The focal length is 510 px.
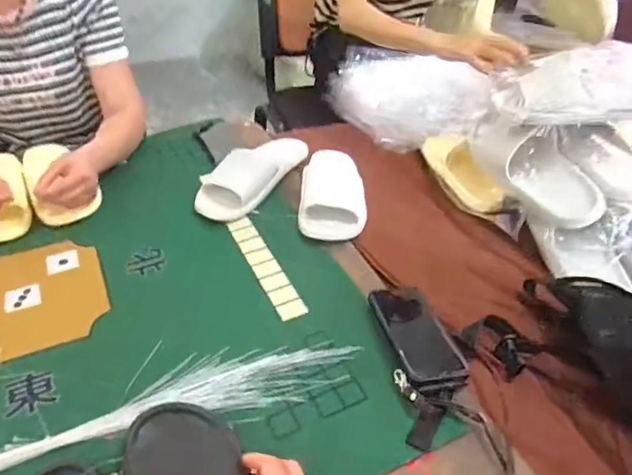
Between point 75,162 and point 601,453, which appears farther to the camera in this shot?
point 75,162

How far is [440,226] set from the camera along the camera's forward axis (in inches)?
33.43

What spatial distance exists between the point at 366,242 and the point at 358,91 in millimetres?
576

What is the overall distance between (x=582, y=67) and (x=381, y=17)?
0.507 metres

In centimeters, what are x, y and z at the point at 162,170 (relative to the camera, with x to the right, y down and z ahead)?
(-29.2, -12.8, 97.9)

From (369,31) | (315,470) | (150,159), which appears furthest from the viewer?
(369,31)

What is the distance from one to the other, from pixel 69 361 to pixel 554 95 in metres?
0.812

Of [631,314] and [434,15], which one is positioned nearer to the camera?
[631,314]

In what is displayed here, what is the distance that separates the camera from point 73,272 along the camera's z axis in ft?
2.523

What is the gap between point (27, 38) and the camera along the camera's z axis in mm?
1015

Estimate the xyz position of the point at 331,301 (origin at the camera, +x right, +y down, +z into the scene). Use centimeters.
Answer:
(2.2, 8.8, 70.9)

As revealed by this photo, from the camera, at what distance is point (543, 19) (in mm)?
1232

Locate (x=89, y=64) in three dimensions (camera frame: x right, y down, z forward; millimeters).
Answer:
(-478, -364, 1085)

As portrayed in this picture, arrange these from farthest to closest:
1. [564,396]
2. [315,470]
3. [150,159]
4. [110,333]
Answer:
[150,159] → [110,333] → [564,396] → [315,470]

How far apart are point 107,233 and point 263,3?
898 mm

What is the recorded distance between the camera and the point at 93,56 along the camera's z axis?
1083mm

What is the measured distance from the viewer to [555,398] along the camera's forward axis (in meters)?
0.597

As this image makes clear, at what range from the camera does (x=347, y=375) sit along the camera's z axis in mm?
613

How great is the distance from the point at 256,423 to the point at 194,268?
0.959 ft

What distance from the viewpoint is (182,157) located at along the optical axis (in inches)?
40.13

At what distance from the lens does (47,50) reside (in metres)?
1.029

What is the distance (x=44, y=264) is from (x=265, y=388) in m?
0.414

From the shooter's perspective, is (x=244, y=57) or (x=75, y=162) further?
(x=244, y=57)
